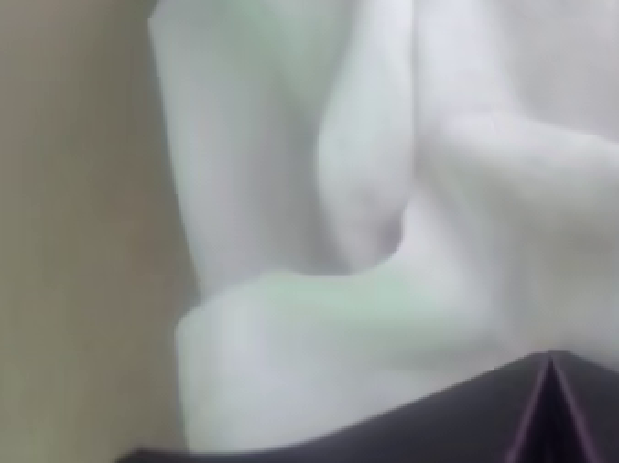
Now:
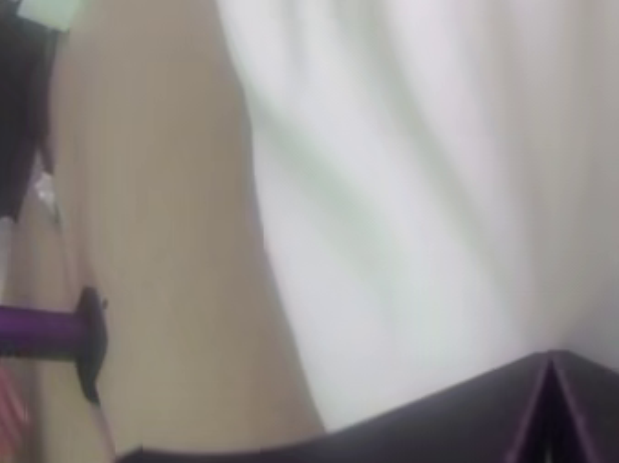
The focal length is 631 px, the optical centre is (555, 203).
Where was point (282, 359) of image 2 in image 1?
out of view
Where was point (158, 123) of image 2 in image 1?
[33, 221]
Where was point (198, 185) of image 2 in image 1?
[85, 331]
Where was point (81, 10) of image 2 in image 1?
out of view
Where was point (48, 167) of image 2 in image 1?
out of view
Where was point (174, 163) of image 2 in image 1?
[54, 286]
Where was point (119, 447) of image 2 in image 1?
out of view
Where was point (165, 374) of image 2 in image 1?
out of view
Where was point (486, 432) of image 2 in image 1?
on the gripper
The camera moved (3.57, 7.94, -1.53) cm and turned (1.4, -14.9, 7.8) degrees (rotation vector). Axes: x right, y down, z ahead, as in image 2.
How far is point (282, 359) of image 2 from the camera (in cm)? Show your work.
Match in image 1: out of view, so can't triangulate
Estimated depth: about 19.0 cm
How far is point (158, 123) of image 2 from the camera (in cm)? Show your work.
Match in image 1: (33, 221)
Lens distortion: too large to triangulate
Estimated depth: about 26.6 cm
